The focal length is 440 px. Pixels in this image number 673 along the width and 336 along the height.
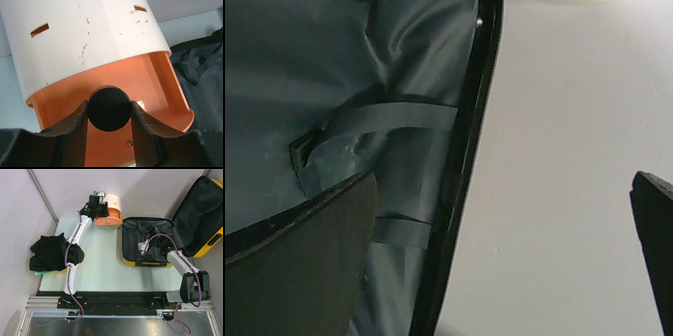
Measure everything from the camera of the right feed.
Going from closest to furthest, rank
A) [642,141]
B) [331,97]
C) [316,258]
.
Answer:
[316,258] → [331,97] → [642,141]

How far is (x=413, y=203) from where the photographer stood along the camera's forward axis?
16.23 inches

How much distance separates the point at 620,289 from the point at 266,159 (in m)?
0.391

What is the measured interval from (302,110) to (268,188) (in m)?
0.062

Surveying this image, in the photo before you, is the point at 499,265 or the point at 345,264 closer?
the point at 345,264

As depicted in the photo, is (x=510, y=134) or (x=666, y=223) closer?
(x=666, y=223)

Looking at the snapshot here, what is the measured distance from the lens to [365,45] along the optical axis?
394 mm

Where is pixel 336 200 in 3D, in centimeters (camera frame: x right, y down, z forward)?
(-2.9, 0.8, 12.1)

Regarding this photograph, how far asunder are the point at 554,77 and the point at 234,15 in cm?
33.7

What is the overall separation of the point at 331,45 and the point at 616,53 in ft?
0.991

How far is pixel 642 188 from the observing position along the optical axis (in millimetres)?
133

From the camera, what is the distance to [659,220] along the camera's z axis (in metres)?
0.118

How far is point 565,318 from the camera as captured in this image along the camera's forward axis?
20.55 inches

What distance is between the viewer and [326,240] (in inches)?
4.54

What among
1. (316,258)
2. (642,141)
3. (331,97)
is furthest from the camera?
(642,141)

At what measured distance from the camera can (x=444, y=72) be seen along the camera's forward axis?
39.4cm

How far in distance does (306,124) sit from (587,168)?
0.305m

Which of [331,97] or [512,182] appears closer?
[331,97]

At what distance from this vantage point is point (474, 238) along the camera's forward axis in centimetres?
55.5

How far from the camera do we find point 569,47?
1.592ft

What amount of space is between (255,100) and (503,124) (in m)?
0.297

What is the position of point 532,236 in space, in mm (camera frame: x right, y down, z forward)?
(101, 82, 526)

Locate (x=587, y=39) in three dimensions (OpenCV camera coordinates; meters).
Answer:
(0.158, -0.147, 0.476)
